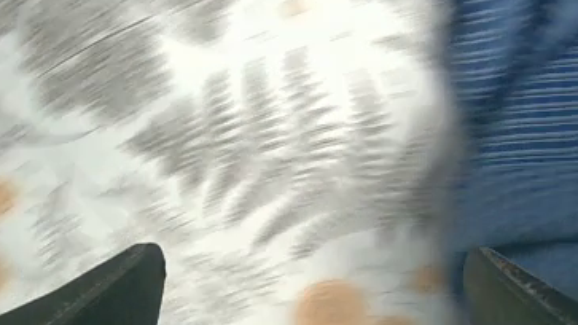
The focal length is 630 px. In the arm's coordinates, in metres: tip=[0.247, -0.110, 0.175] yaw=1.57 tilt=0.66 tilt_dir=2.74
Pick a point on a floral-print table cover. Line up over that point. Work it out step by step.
Floral-print table cover: at (123, 23)
Where the gripper would land: (219, 137)
Offset right in the image ~ -0.040 m
Offset up in the image ~ 0.053 m
Image right, in the arm's axes = (cos(yaw), sin(yaw)) = (cos(1.57), sin(1.57)) = (0.001, 1.000)
Image up, in the arm's axes = (-sin(yaw), cos(yaw)) = (-1.000, 0.001)
Move = offset right * image right + offset up * image up = -0.040 * (0.001, 1.000) + 0.053 * (-1.000, 0.001) = (-0.053, -0.040) m
Goal = tip + move = (0.247, -0.110) + (-0.053, -0.040) = (0.194, -0.150) m
Length of the move = sqrt((-0.053)**2 + (-0.040)**2) = 0.066 m
Lined up already (within 0.02 m)? 0.066 >= 0.02, so no
